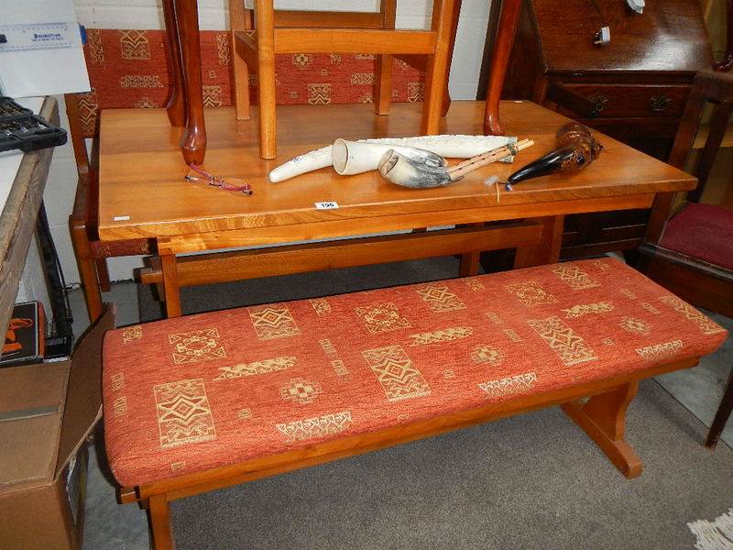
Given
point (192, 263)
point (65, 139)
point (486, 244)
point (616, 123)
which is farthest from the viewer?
point (616, 123)

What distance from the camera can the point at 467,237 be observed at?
5.66ft

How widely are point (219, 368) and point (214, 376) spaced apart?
0.02 meters

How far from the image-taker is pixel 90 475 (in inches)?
56.4

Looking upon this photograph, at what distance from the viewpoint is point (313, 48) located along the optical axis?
3.75 feet

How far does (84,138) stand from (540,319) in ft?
5.15

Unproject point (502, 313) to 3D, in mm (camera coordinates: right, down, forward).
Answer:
(308, 88, 1276)

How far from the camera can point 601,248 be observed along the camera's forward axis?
239 cm

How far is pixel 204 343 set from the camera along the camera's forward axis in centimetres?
113

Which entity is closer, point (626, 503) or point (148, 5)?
point (626, 503)

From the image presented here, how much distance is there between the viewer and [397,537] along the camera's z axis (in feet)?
4.28

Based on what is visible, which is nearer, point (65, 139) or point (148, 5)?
point (65, 139)

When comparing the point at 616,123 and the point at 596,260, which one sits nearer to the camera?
the point at 596,260

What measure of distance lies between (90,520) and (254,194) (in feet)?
2.88

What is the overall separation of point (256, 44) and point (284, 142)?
249 millimetres

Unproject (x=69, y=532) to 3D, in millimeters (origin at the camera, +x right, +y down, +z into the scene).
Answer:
(-597, 516, 1132)

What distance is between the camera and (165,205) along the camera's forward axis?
102 centimetres

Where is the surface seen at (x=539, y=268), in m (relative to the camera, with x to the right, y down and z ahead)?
(0.46, -0.02, 1.49)

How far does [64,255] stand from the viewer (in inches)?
82.5

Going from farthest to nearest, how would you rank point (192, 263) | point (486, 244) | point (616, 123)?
point (616, 123), point (486, 244), point (192, 263)

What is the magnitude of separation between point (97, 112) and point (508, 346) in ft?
4.89

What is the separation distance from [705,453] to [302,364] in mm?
1242

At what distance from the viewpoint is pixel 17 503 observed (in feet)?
3.39
